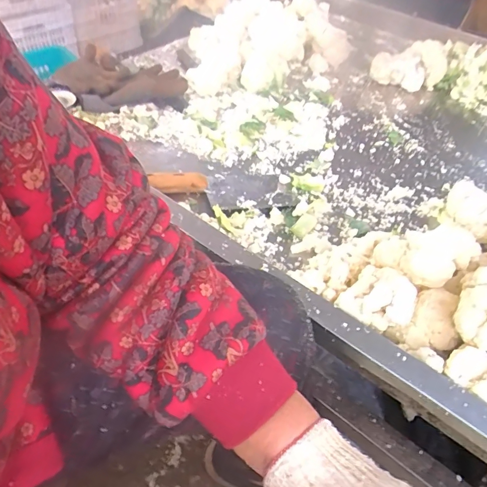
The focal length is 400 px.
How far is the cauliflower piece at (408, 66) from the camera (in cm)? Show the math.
Edge pixels: (369, 71), (447, 63)
Actual span ≈ 19.2 cm
Apparent span = √((447 − 369)² + (71 − 63)²) = 78 px
Distance = focal length × actual span / apparent span = 400 × 19.2 / 78 = 98.5 cm
